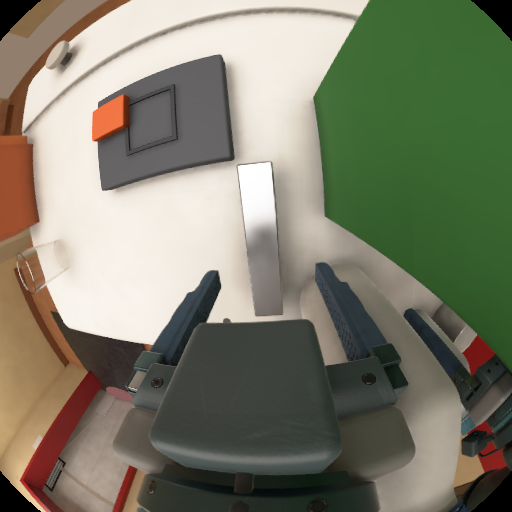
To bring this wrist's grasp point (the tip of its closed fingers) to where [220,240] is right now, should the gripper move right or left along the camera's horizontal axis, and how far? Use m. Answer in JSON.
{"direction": "left", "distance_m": 0.048}

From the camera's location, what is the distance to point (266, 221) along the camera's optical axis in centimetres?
17.0

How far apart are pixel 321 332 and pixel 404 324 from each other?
64 millimetres

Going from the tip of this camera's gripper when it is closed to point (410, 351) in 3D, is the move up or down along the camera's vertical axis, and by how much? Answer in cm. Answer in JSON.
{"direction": "down", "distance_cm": 3.8}

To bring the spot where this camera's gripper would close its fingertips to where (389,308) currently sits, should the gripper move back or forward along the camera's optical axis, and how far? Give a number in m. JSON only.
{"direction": "back", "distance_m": 0.041}

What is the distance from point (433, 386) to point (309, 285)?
15.9 centimetres

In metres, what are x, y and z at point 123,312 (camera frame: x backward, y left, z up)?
(-0.263, 0.210, -0.090)

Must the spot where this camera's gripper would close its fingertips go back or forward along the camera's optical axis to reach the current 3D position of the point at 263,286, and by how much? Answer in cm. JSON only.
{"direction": "forward", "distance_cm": 2.4}

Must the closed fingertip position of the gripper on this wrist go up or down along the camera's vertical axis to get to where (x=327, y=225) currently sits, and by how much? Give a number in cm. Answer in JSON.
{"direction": "up", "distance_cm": 4.8}

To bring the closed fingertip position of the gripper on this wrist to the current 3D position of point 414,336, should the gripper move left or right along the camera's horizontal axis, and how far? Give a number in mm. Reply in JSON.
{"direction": "right", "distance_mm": 94}

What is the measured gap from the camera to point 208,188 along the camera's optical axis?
195 millimetres

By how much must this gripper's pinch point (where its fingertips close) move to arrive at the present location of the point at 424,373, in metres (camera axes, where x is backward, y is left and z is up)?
(0.102, -0.078, -0.045)

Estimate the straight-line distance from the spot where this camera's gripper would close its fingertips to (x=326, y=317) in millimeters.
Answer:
60

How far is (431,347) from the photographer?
0.118 m

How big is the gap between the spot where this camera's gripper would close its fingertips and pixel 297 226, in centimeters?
6.8

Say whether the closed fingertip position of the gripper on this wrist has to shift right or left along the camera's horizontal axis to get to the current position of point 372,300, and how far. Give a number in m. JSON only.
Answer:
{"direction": "right", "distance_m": 0.082}

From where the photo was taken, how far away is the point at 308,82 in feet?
0.488

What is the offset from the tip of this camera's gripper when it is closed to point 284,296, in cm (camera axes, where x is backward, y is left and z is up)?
(-6.5, -2.4, -3.1)

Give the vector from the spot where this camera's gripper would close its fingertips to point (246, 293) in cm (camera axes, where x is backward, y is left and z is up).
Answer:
(-6.7, 2.1, -2.8)

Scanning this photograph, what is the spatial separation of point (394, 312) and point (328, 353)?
59 millimetres
